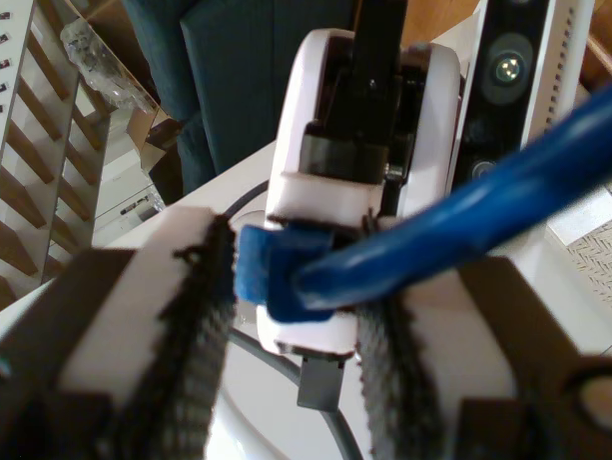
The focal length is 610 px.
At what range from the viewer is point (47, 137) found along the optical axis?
4.002 m

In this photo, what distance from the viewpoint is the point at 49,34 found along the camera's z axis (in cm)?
357.5

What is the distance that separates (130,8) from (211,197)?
695 mm

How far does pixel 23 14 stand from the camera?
3.510 meters

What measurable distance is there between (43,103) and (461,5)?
283.6cm

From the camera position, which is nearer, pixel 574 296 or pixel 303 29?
pixel 574 296

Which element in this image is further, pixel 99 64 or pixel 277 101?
pixel 99 64

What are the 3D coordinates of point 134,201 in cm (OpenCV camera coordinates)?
(-146.8, -24.4, 523.0)

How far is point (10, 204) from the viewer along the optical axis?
12.329 feet

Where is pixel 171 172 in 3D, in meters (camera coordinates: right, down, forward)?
(-0.978, -0.417, 4.430)

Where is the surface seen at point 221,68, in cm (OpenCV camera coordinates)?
(-29.3, -55.7, 210.7)

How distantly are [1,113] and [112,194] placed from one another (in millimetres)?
1669

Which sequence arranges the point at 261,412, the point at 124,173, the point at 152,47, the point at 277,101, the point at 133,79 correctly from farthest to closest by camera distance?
the point at 124,173 → the point at 133,79 → the point at 277,101 → the point at 152,47 → the point at 261,412

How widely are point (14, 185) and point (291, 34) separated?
2377 millimetres

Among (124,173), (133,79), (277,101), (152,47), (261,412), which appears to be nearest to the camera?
(261,412)

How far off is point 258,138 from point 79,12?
1.321 metres

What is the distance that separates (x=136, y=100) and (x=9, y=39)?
0.891 m

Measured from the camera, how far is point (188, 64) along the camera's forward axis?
2.074 m

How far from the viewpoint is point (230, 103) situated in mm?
2326

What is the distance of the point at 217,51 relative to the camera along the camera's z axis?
202.4cm

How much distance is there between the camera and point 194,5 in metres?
1.882

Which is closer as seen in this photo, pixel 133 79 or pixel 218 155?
pixel 218 155

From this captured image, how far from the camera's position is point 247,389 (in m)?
1.423
